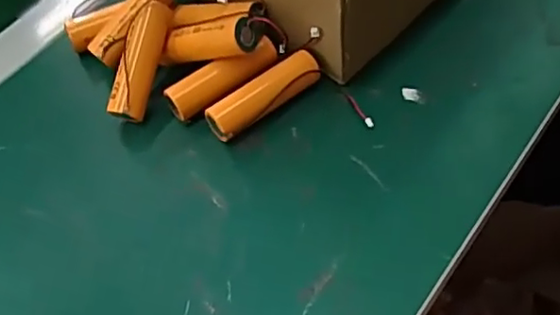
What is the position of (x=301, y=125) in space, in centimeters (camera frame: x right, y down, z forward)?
(1.3, -1.9, 36.9)

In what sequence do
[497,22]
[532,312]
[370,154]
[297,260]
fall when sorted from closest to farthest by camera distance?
[297,260] < [370,154] < [497,22] < [532,312]

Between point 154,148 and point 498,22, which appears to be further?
point 498,22

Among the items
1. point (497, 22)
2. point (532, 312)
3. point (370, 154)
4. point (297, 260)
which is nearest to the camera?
point (297, 260)

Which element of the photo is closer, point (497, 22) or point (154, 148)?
point (154, 148)

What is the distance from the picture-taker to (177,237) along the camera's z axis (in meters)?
0.334

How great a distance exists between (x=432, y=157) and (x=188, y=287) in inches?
5.91

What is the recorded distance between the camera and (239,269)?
320 mm

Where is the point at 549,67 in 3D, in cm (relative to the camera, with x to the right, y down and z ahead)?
(16.2, -5.4, 37.7)

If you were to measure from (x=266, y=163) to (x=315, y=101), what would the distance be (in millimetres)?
51

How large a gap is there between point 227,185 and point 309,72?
0.085 metres

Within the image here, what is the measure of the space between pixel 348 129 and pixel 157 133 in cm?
11.5

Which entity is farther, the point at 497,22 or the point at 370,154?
the point at 497,22

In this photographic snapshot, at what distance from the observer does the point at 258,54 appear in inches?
15.10

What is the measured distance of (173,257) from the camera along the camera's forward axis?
329 millimetres

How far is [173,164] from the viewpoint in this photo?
14.32 inches

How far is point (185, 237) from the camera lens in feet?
1.094

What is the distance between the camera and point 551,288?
0.823m

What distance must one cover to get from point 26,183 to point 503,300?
738 mm

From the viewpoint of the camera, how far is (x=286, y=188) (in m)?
0.345

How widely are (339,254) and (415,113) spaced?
10.3 centimetres

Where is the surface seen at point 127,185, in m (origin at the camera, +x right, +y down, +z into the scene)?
(-0.087, 0.016, 0.359)

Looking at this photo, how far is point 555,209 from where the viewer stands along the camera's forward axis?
760 mm
